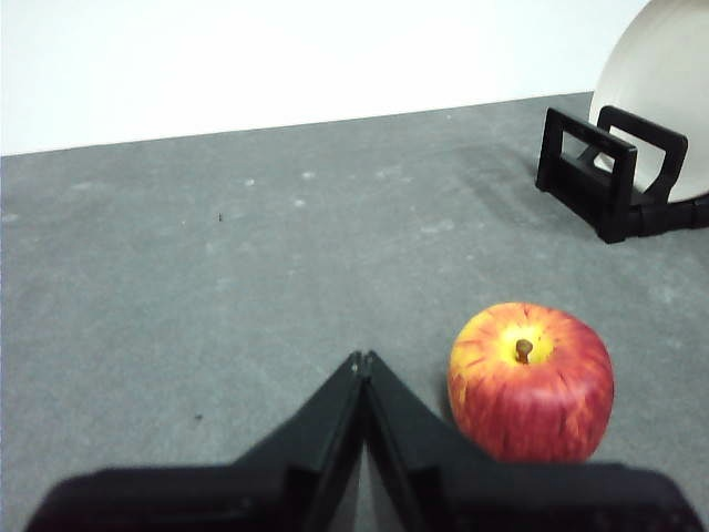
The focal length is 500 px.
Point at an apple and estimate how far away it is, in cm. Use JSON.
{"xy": [531, 382], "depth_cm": 20.4}
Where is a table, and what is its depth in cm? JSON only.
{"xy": [223, 288], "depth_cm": 37.3}
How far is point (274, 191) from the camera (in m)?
0.518
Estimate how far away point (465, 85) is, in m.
0.730
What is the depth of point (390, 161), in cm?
57.1
